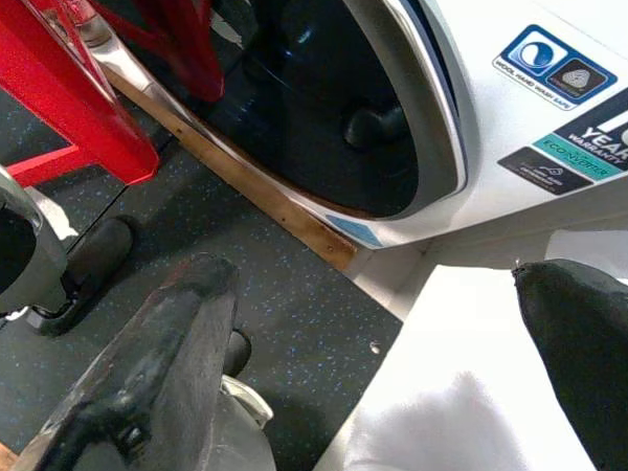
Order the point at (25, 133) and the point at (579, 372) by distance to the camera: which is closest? the point at (579, 372)
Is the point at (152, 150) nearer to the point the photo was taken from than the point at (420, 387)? no
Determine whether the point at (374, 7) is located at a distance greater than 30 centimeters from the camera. no
